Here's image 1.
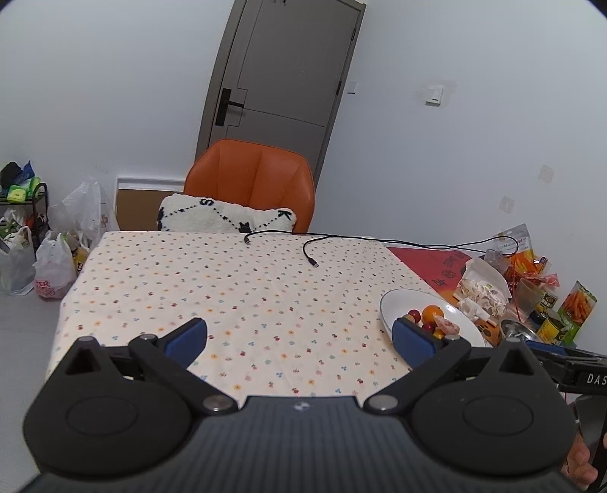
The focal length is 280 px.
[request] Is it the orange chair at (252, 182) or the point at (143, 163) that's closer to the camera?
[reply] the orange chair at (252, 182)
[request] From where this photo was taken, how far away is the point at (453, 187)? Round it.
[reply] about 41 inches
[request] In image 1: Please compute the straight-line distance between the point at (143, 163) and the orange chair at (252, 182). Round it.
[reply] about 36 inches
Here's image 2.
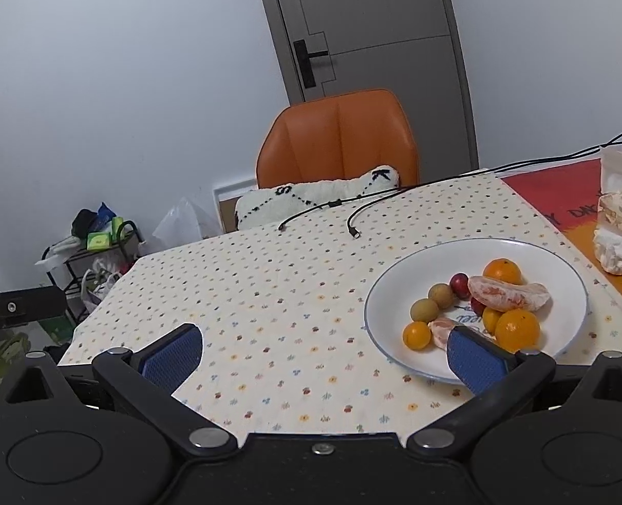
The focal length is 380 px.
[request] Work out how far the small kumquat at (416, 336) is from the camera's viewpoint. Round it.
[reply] about 12 inches
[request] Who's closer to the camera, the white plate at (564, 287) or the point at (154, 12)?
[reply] the white plate at (564, 287)
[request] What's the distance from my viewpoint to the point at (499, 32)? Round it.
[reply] about 46 inches
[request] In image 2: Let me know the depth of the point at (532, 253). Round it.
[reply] about 14 inches
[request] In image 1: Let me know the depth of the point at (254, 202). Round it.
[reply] about 41 inches
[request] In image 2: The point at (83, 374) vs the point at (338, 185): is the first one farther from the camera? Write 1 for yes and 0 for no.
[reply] 0
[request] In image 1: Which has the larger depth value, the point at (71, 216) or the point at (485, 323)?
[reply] the point at (71, 216)
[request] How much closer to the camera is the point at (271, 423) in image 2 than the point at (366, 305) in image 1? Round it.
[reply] 8 inches
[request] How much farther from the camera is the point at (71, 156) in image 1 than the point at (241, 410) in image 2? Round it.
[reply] 34 inches
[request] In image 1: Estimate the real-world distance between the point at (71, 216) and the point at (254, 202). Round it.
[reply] about 42 inches
